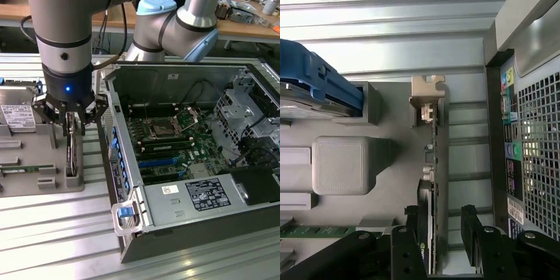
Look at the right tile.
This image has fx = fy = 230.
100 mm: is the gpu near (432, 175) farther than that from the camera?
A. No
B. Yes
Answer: B
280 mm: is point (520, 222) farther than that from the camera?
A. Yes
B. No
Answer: B
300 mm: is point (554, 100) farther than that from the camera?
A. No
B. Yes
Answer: A
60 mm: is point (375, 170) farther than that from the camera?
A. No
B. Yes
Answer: B
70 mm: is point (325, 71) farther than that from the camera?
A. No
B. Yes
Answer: B
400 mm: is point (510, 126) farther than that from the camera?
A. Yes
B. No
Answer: B
